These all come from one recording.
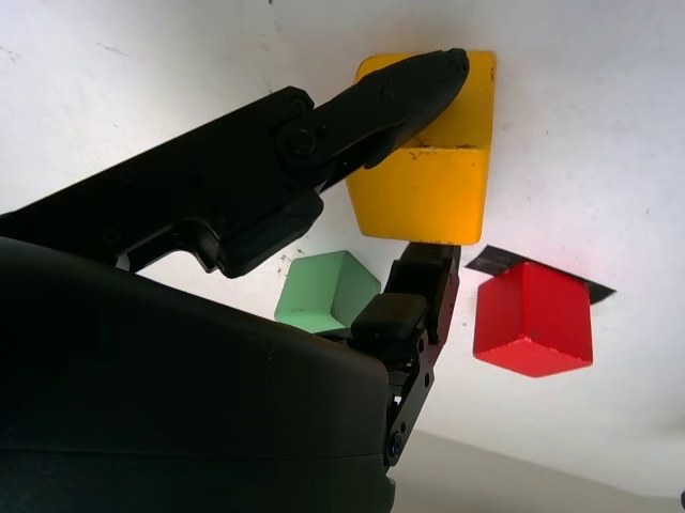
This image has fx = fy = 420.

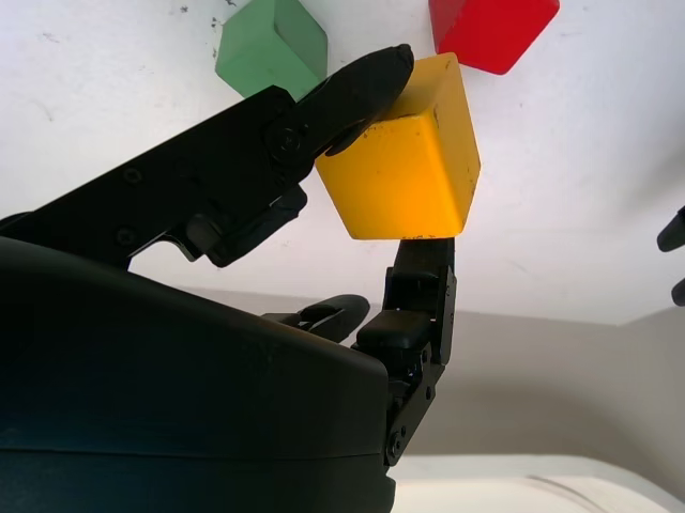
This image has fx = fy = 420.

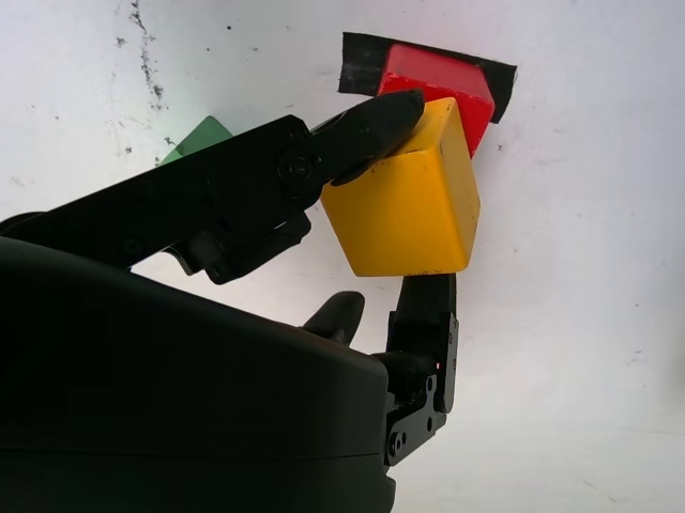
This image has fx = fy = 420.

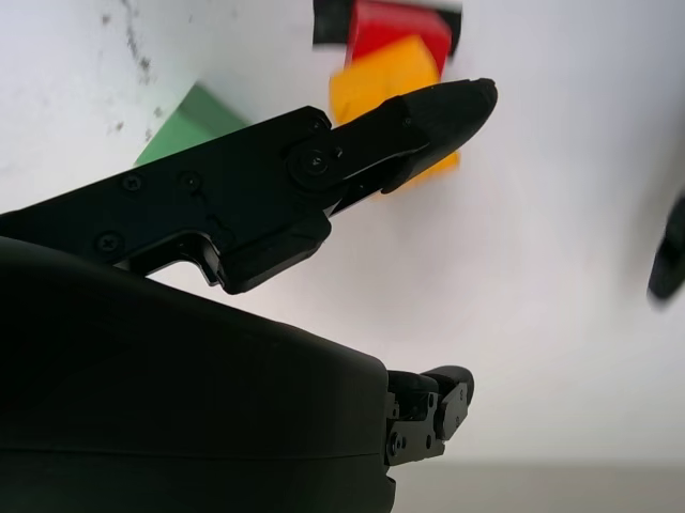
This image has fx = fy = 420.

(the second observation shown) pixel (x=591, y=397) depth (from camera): 87.3 cm
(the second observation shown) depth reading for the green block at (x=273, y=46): 23.3 cm
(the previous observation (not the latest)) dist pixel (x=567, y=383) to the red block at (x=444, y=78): 29.3 cm
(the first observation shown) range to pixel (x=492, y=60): 13.9 cm
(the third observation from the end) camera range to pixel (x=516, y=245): 56.4 cm
